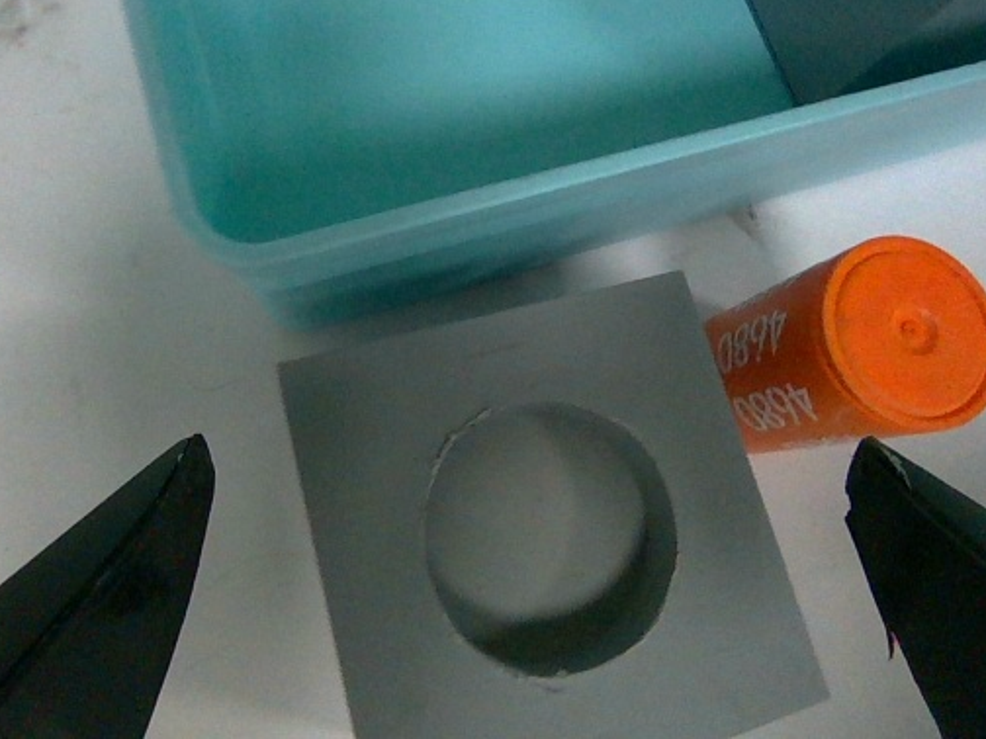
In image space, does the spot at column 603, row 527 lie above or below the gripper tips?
below
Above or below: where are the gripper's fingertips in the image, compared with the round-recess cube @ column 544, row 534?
above
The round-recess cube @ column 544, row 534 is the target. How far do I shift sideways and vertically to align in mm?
11 mm to the right / 48 mm down
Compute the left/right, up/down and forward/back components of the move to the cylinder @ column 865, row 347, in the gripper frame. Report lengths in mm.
83 mm to the right / 28 mm down / 62 mm forward
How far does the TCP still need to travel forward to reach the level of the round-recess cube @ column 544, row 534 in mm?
29 mm
